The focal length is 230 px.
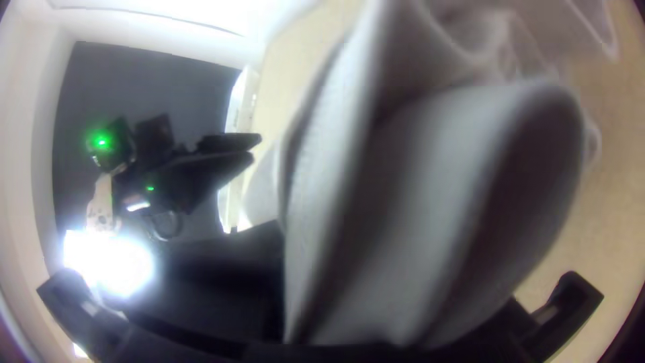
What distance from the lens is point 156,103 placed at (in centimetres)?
120.2

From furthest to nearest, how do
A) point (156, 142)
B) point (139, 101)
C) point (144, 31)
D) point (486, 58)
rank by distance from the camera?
point (139, 101)
point (144, 31)
point (156, 142)
point (486, 58)

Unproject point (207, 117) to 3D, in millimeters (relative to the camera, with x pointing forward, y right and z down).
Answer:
(1434, -791, -254)

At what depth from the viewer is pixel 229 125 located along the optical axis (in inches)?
39.12

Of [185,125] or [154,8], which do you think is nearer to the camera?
[154,8]

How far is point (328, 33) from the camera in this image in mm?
377

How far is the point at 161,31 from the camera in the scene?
88.2cm

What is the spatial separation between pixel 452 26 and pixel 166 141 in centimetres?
33.9

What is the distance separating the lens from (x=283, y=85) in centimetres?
50.0

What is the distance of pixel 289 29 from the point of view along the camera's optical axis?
0.534 m

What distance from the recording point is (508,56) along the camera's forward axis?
138 mm

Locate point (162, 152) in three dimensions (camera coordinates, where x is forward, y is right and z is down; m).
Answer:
(0.215, -0.182, -0.002)

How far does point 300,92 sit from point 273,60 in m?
0.228

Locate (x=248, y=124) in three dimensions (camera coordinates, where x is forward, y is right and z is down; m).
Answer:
(0.658, -0.223, -0.090)

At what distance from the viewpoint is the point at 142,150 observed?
20.3cm

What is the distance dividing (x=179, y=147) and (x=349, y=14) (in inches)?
12.77

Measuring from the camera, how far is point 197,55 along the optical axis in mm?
1260

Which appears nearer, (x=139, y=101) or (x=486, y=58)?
(x=486, y=58)

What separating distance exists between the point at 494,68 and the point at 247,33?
106.4 centimetres

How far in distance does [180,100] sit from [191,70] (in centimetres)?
22.7

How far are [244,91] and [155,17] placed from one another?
2.409 ft

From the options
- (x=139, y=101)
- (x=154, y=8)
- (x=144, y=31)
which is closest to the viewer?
(x=154, y=8)

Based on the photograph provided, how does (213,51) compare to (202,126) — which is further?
(202,126)
